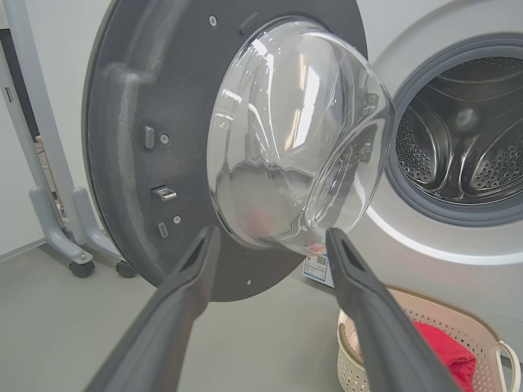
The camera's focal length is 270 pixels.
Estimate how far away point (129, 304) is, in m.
0.651
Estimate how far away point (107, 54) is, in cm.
16.7
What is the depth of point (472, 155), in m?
0.739
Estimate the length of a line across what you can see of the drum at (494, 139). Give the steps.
Real span ~ 31.6 cm
Edge pixels: (485, 226), (506, 33)
Span in pixels = sqrt((506 - 485)**2 + (226 - 33)**2) = 194 px
